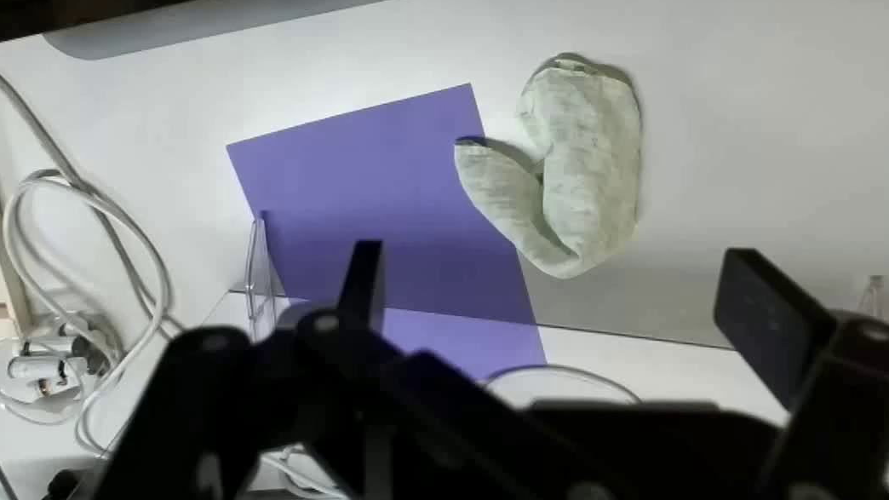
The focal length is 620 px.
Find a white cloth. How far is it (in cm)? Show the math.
Location: (560, 211)
Endpoints: (499, 229), (638, 108)
Span in the image = √((638 - 499)² + (229 - 108)²) = 184 px
Real span ≈ 16.5 cm
Depth = focal length · real span / span in the image = 620 · 16.5 / 184 = 55.6 cm
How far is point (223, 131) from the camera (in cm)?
63.2
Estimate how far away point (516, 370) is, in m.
0.695
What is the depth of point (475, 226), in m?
0.637
